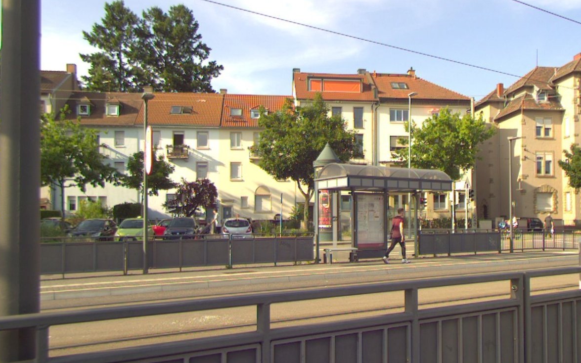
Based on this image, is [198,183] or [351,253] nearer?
[351,253]

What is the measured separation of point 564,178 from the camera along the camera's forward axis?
1758 inches

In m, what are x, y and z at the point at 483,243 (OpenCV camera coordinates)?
(7.74, 2.37, 19.02)

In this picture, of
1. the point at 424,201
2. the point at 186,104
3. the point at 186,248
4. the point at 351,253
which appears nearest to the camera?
the point at 186,248

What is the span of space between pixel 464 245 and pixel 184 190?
29.1m

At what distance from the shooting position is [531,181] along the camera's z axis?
5030 centimetres

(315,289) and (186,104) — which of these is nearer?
(315,289)

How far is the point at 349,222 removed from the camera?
1617 centimetres

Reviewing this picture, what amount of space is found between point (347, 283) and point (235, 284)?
97.5 inches

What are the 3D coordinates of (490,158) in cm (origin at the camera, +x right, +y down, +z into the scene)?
(2319, -261, 5543)

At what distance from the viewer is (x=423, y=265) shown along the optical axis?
1377 centimetres

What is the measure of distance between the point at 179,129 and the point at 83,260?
1474 inches

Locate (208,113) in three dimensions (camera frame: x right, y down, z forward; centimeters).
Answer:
(-809, -659, 4969)

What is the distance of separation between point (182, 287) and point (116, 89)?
46639 mm

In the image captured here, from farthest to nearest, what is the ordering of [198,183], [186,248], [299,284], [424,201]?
[424,201]
[198,183]
[186,248]
[299,284]

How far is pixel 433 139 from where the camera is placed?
4134cm

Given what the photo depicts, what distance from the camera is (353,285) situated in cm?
1052

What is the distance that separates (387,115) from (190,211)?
22.1 meters

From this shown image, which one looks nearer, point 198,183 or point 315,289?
point 315,289

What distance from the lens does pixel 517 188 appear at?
50.5 meters

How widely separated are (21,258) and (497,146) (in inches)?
2088

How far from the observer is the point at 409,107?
50.0 m

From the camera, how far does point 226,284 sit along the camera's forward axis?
35.4 ft
